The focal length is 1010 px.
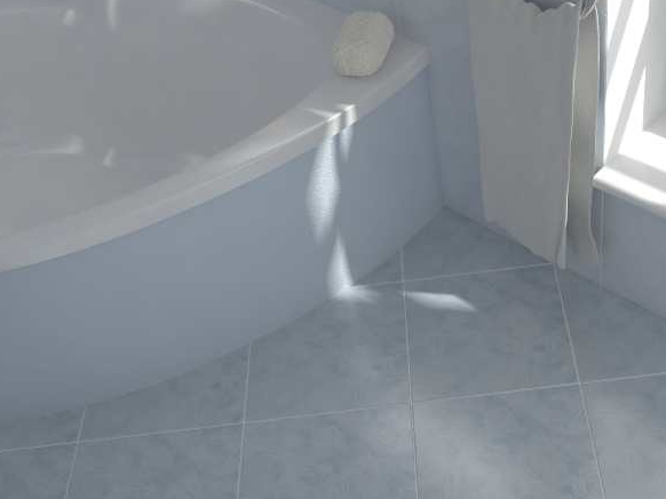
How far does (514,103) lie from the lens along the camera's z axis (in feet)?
6.14

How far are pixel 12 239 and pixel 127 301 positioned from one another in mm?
247

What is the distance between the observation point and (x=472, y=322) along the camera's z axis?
211cm

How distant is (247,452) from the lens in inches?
77.9

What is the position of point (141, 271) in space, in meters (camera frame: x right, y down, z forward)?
(-0.36, 0.04, 1.95)

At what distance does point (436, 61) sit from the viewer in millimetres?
2076

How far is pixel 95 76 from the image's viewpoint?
2.62 meters

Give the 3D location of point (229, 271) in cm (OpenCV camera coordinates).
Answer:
(-20, 4, 204)

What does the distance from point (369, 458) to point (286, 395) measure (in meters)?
0.24

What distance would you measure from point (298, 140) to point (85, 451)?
744mm

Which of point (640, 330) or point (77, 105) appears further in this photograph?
point (77, 105)

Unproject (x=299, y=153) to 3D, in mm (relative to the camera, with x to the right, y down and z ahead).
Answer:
(-63, -182, 1945)

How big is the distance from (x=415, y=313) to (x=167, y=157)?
2.72ft

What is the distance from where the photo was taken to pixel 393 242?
227 cm

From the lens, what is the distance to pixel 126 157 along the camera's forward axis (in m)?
2.65

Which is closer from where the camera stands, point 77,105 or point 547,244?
point 547,244

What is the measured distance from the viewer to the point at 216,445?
200cm

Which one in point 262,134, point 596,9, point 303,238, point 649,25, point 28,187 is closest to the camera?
point 596,9

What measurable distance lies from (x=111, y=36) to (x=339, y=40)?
0.77 metres

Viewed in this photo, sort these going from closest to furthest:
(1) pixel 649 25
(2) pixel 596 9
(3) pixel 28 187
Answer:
1. (2) pixel 596 9
2. (1) pixel 649 25
3. (3) pixel 28 187

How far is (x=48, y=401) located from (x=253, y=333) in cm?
43

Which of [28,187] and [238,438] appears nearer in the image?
[238,438]

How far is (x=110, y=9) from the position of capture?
2522 millimetres
